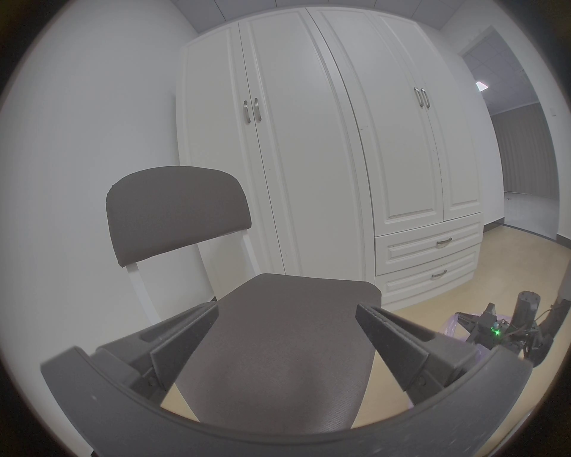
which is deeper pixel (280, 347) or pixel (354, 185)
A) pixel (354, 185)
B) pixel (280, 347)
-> A) pixel (354, 185)
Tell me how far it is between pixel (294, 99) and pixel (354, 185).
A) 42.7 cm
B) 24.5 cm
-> A) 42.7 cm
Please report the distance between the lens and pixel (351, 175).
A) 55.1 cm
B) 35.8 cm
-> A) 55.1 cm
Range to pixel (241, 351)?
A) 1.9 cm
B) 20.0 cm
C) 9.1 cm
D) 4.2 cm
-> B) 20.0 cm
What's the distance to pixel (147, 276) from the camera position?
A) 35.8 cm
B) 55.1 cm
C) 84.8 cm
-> B) 55.1 cm
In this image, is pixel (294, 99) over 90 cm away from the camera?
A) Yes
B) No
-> B) No
